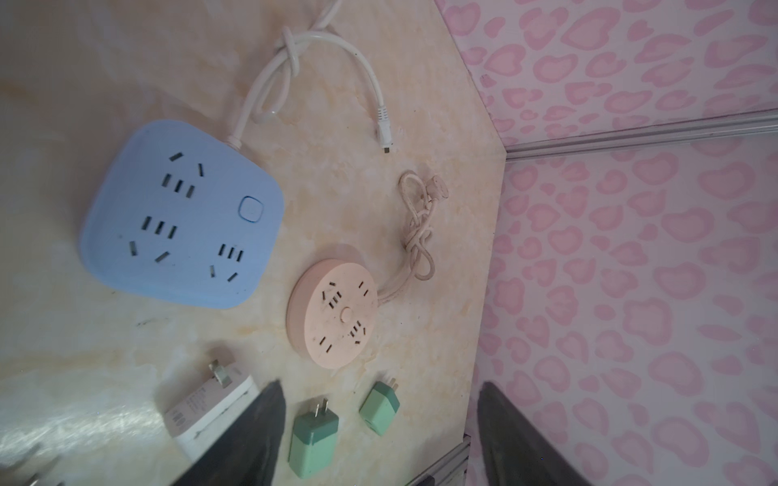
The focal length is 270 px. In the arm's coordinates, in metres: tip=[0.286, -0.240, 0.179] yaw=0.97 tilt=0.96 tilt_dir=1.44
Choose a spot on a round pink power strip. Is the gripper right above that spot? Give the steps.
Round pink power strip: pixel (333, 301)
Where the gripper would land: (215, 311)
Offset right in the image ≈ 0.103 m
Offset up in the image ≈ -0.018 m, after correcting for the viewing angle (in raw pixels, the point is above the landing spot)
Image right, in the arm's axes = (cos(yaw), sin(yaw)) = (cos(0.97), sin(0.97)) = (0.565, 0.825)
Image up, in the arm's axes = (-sin(yaw), cos(yaw)) = (-0.825, 0.565)
Move = offset right * image right + offset up * image up = 0.103 * (0.565, 0.825) + (-0.018) * (-0.825, 0.565) = (0.073, 0.075) m
Goal = tip + move = (0.286, -0.240) + (0.073, 0.075) = (0.359, -0.165) m
Length of the move = sqrt(0.073^2 + 0.075^2) = 0.105 m
Lined up (within 0.02 m)? 0.105 >= 0.02, so no
